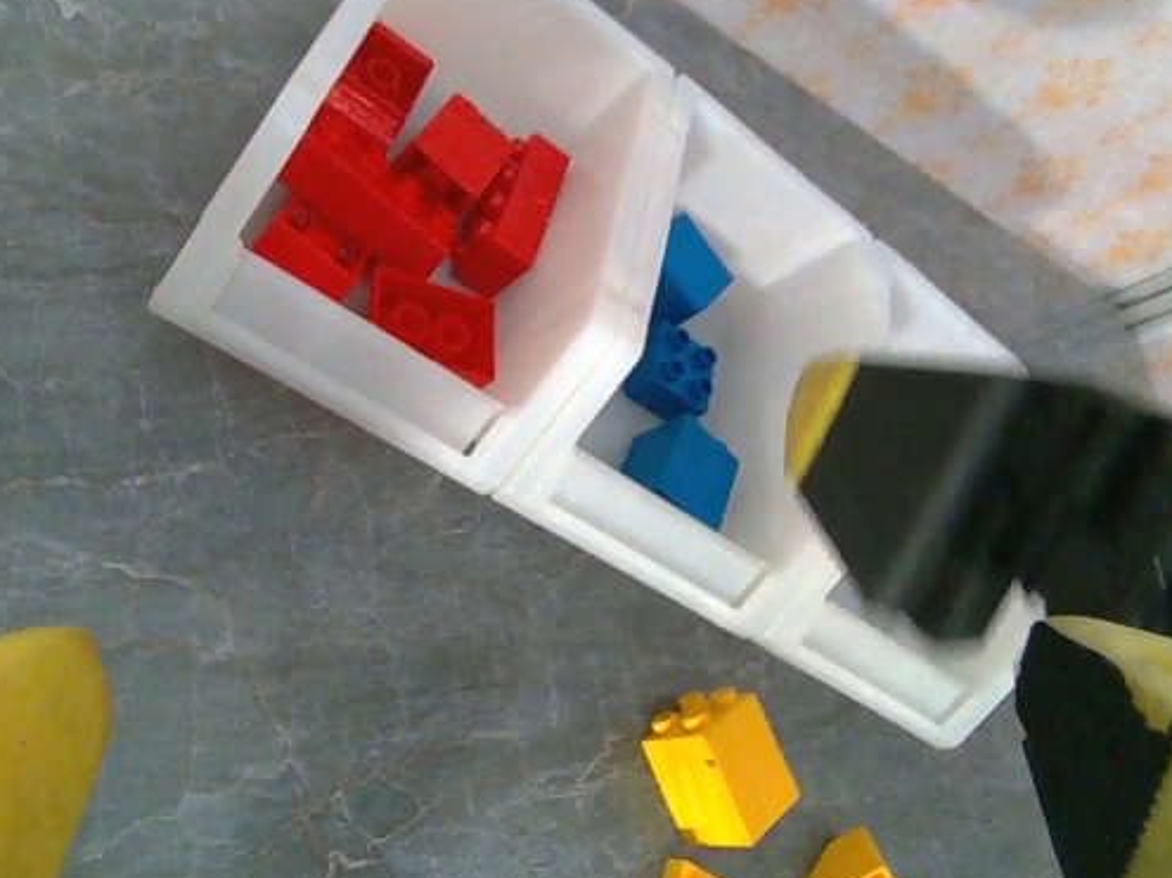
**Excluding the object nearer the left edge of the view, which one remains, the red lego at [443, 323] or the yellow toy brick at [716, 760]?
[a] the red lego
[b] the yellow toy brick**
b

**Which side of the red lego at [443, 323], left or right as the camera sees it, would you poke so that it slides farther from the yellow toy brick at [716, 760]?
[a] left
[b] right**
b

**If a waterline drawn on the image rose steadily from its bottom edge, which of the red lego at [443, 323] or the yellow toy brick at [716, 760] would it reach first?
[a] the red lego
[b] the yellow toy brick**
b

